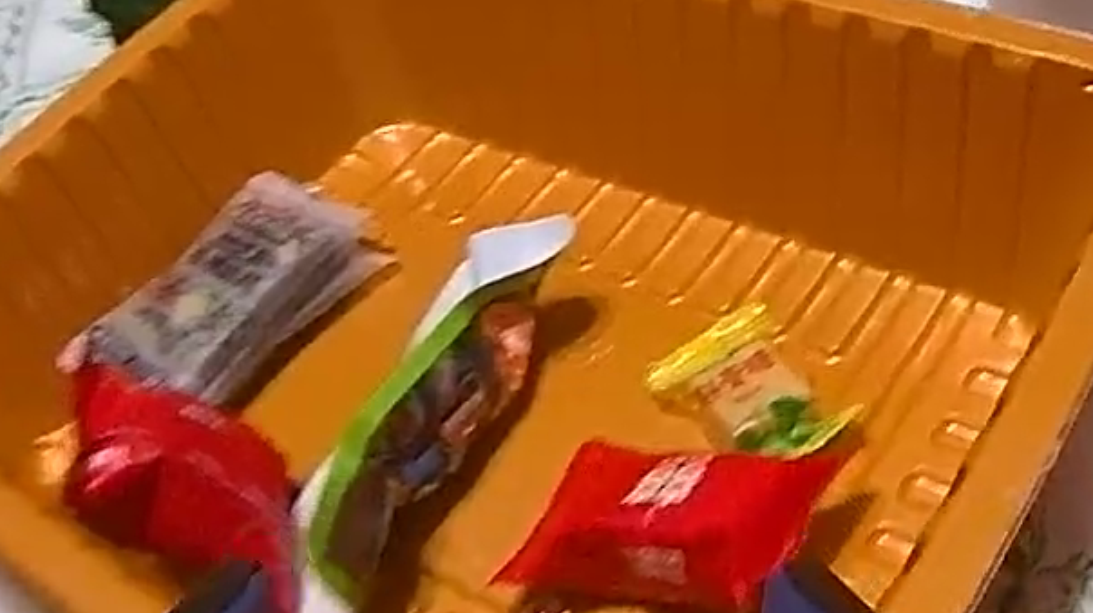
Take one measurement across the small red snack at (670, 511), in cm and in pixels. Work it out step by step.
Actual size ≈ 3.1 cm
Endpoints: (666, 607), (673, 453)
Apparent size = √((673 − 666)² + (607 − 453)²) = 154 px
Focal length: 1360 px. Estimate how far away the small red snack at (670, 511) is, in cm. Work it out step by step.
Distance = focal length × actual size ÷ apparent size = 1360 × 3.1 ÷ 154 = 27.4 cm
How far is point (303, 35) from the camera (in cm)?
39.9
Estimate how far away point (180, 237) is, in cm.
37.6
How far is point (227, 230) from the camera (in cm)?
36.4
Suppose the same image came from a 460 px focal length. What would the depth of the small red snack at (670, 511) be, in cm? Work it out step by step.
Distance = focal length × actual size ÷ apparent size = 460 × 3.1 ÷ 154 = 9.3 cm
